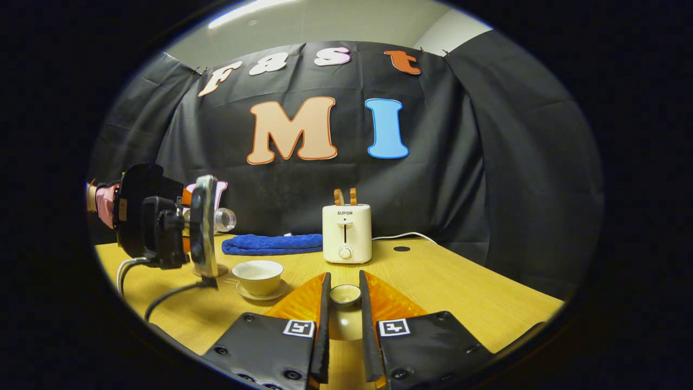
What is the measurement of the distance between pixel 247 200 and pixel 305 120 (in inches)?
18.89

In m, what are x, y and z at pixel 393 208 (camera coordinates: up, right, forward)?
(-0.039, 0.178, 0.657)

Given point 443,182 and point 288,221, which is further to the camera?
point 288,221

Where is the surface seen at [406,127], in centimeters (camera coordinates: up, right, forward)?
(35.2, 25.3, 65.8)

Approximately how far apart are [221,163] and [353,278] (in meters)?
0.81

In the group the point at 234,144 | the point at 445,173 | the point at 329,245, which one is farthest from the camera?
the point at 234,144

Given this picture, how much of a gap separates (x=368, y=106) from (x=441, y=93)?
1.289 feet

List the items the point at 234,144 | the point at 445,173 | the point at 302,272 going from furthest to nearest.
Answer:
the point at 234,144, the point at 445,173, the point at 302,272

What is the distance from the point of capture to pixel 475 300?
169mm

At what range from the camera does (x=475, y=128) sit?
0.55m

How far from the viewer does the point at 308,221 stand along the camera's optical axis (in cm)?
71.6

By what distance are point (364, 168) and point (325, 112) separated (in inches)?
13.02

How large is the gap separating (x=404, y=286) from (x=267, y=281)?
0.24 metres

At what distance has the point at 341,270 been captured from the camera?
0.40 m

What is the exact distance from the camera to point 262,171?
2.239 feet

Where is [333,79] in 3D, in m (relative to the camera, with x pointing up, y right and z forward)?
(0.681, -0.071, 0.676)

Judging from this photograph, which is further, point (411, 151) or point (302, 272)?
point (411, 151)

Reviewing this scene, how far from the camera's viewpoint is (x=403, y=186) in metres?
0.65

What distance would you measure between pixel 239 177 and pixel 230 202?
0.465ft

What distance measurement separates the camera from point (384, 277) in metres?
0.33

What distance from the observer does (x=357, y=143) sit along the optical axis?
67.3 centimetres

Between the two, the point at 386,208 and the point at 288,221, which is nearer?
the point at 386,208

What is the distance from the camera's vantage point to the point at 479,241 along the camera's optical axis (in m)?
0.54
